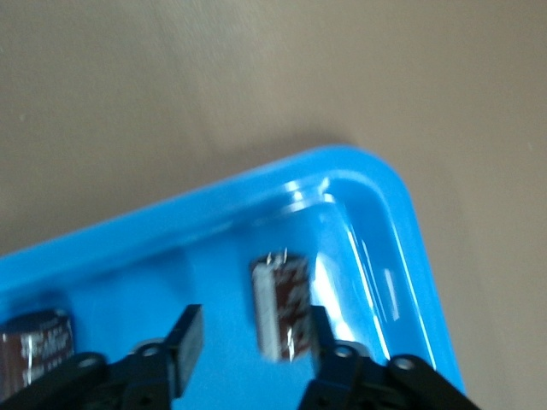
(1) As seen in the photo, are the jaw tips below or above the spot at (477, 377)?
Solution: above
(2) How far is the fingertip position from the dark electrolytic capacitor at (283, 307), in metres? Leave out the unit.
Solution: 0.030
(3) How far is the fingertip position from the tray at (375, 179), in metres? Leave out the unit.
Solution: 0.094
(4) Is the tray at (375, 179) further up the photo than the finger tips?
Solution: yes
